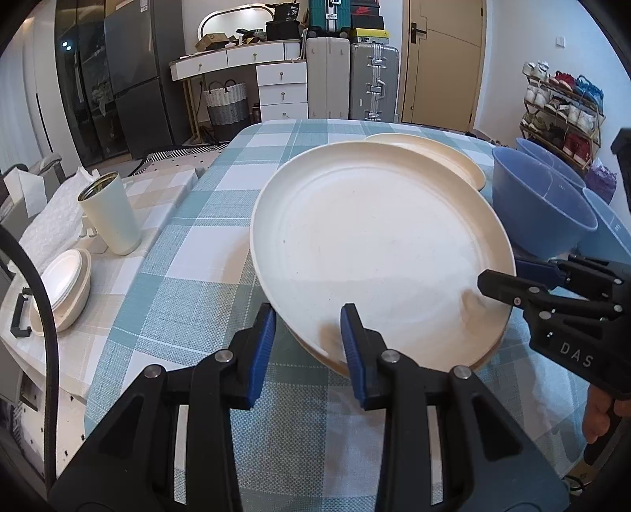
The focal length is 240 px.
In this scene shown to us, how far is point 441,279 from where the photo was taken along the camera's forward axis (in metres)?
0.17

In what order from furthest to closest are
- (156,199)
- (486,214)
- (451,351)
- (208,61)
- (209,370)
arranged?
(208,61), (156,199), (486,214), (451,351), (209,370)

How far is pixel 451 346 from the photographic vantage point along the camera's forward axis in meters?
0.13

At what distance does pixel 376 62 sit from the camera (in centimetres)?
158.4

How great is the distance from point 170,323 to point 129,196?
637mm

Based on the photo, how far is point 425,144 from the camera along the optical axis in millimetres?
430

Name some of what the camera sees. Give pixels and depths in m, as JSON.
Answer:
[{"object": "counter", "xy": [197, 276], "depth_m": 0.257}]

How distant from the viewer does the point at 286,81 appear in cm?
175.1

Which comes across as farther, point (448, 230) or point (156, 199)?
point (156, 199)

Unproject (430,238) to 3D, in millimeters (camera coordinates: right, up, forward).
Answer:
(106, 8, 195)

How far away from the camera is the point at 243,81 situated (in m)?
1.88

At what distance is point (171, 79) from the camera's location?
5.205ft

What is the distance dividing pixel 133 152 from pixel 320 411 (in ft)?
9.51

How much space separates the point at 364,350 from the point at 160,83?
7.949 feet

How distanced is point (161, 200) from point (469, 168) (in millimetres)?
741

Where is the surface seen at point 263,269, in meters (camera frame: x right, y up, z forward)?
(-0.029, -0.014, 0.153)

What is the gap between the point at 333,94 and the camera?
184.3cm

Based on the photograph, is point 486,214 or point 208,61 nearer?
point 486,214
